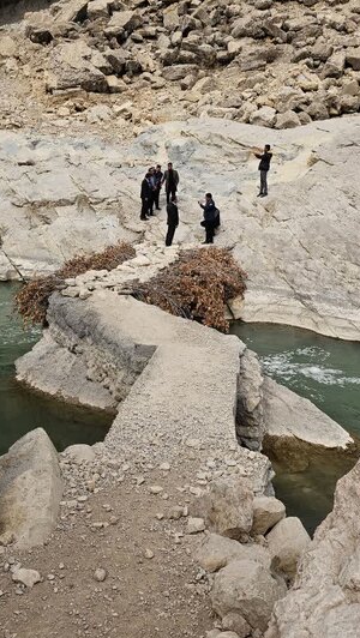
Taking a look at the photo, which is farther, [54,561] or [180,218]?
[180,218]

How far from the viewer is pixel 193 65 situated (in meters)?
32.2

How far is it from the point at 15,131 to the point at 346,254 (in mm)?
15760

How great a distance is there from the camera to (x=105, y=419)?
12114 millimetres

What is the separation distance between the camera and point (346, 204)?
19.2 m

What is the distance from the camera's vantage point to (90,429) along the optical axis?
1172 centimetres

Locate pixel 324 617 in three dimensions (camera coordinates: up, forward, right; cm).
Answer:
(-187, 383, 90)

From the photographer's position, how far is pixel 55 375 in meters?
13.4

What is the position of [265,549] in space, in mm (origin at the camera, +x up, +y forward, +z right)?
(-2551, 6738, 945)

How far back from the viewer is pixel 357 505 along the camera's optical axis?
4206 mm

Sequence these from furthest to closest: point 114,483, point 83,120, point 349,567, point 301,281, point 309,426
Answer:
point 83,120 → point 301,281 → point 309,426 → point 114,483 → point 349,567

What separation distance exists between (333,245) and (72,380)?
9649 mm

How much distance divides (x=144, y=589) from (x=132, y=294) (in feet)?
32.7

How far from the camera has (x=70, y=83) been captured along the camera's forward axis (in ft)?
104

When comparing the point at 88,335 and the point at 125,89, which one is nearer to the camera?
the point at 88,335

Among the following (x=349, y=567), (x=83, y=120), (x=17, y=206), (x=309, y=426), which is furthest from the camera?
(x=83, y=120)

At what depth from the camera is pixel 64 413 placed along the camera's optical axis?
1235 cm

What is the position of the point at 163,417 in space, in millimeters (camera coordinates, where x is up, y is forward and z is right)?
(-1554, 9535, -256)

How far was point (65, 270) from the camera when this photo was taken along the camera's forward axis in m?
17.1

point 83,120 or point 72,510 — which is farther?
point 83,120

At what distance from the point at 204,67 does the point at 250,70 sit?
2.95 metres

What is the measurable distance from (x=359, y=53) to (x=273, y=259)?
1449 cm

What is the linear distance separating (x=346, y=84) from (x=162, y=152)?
8.58m
